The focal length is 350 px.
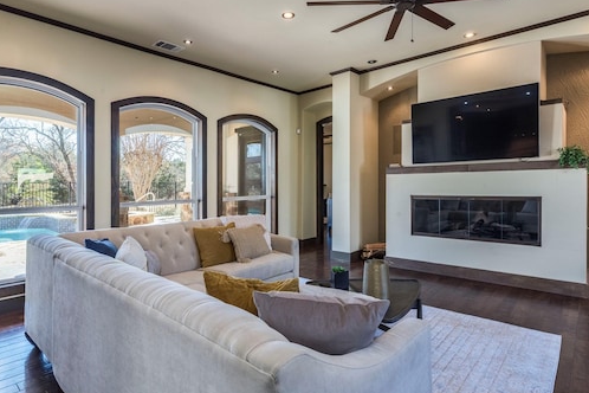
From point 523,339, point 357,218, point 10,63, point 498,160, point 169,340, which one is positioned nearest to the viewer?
point 169,340

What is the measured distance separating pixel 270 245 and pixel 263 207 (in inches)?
104

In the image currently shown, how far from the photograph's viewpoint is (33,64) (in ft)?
12.3

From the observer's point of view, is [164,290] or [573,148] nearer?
[164,290]

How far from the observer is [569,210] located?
399 centimetres

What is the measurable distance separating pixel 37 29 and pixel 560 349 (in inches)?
225

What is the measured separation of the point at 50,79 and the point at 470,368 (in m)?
4.81

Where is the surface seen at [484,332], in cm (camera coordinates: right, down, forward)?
(161, 114, 306)

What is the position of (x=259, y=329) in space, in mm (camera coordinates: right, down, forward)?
(-104, 393, 1072)

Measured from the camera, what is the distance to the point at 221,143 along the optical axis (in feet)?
18.5

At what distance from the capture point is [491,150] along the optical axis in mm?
4513

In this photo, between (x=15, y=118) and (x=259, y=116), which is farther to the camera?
(x=259, y=116)

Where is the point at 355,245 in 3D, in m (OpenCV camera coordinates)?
(1.00, 0.79, 5.85)

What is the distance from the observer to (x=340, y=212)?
229 inches

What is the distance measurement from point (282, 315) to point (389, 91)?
560cm

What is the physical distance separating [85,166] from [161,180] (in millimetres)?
1083

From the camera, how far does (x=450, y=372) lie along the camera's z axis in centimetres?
244

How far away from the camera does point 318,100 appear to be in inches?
263

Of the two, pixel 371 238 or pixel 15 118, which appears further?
pixel 371 238

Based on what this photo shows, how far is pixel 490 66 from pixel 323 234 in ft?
14.9

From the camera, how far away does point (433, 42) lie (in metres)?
4.59

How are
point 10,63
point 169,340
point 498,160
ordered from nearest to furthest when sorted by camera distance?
1. point 169,340
2. point 10,63
3. point 498,160

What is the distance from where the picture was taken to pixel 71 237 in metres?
2.88
